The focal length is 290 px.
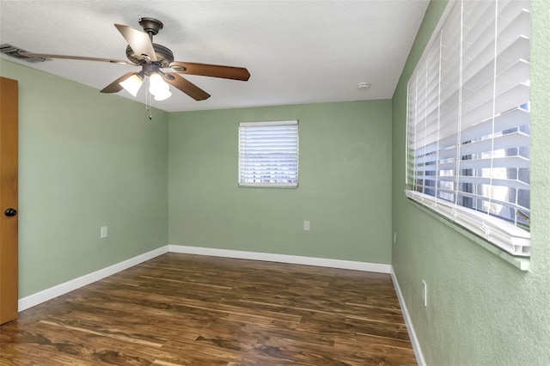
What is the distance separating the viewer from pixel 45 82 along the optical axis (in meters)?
2.85

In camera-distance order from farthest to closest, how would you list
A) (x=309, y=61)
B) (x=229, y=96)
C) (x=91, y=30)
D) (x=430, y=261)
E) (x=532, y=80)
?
(x=229, y=96), (x=309, y=61), (x=91, y=30), (x=430, y=261), (x=532, y=80)

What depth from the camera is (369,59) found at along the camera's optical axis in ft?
8.15

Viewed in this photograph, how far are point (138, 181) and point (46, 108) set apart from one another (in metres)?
1.44

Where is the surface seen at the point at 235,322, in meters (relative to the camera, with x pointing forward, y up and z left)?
(2.47, -1.19, 0.34)

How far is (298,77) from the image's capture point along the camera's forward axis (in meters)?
2.96

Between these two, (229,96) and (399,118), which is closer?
(399,118)

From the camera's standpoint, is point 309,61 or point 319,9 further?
point 309,61

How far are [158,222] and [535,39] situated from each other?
4616mm

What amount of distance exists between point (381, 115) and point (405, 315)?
7.94ft

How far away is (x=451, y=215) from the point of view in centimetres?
124

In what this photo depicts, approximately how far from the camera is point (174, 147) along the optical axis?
4.66m

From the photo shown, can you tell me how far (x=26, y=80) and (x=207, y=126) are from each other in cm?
221

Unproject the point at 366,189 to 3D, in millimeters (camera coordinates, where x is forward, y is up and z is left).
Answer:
(3873, -86, -1217)

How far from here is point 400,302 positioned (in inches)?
109

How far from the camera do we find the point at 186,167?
4.62 m

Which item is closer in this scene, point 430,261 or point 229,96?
point 430,261

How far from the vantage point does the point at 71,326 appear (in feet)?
7.84

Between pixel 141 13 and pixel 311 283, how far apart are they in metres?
2.99

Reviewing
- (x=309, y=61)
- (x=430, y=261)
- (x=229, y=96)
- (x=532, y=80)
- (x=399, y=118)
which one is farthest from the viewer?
(x=229, y=96)

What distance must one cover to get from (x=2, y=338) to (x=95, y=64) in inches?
91.9

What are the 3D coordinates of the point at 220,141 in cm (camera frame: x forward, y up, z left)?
(445, 64, 83)

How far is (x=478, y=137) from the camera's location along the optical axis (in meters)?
1.04
